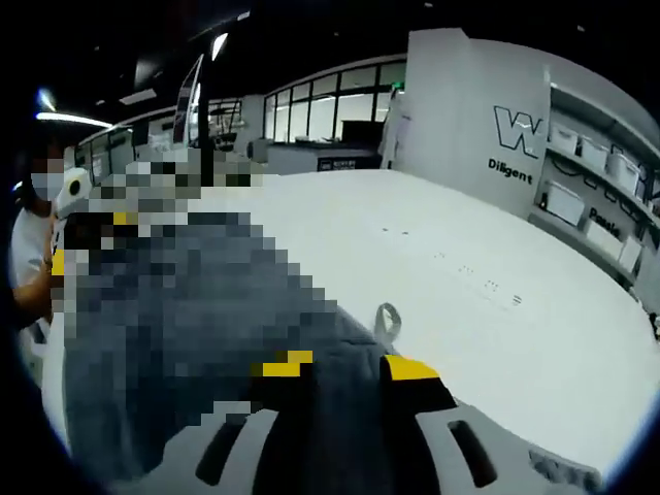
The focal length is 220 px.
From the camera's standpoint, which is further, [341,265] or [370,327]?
[341,265]

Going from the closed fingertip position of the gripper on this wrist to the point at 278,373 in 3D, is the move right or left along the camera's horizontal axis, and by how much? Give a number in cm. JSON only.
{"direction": "left", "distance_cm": 4.0}

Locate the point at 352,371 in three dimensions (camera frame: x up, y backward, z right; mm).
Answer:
(-77, -131, 7)

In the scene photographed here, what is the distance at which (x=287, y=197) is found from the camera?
462 mm

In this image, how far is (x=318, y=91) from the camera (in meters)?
3.92

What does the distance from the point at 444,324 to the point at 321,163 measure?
86.29 inches

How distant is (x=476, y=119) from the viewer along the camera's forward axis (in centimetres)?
165.7

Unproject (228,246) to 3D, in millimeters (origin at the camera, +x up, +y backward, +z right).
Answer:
(13, -259, -149)

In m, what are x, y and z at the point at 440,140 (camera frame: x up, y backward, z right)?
(1.310, -2.033, 1.116)

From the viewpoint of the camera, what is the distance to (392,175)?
0.82 m

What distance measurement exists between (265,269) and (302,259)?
0.05 meters

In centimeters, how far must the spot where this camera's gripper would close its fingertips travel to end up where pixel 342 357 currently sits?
2.5

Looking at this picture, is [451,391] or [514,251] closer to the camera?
[451,391]

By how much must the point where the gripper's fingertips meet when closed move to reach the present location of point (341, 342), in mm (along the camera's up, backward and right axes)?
(-9, -27, -11)

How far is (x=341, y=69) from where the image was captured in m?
3.19

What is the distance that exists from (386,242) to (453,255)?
10.4cm

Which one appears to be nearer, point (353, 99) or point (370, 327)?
point (370, 327)

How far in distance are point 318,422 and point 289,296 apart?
12.1cm

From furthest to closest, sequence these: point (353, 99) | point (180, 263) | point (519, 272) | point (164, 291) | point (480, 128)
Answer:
point (353, 99) → point (480, 128) → point (519, 272) → point (180, 263) → point (164, 291)

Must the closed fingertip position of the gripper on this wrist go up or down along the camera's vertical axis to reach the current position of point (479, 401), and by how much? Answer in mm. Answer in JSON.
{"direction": "down", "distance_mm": 52}

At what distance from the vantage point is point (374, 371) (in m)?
0.13

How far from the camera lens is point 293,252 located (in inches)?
10.53

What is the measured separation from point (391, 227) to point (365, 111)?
3.92 meters

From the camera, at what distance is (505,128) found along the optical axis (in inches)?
58.09

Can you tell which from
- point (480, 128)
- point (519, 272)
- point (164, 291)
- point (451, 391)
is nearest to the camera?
point (451, 391)

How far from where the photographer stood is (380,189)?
0.58 meters

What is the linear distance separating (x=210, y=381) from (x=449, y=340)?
0.19m
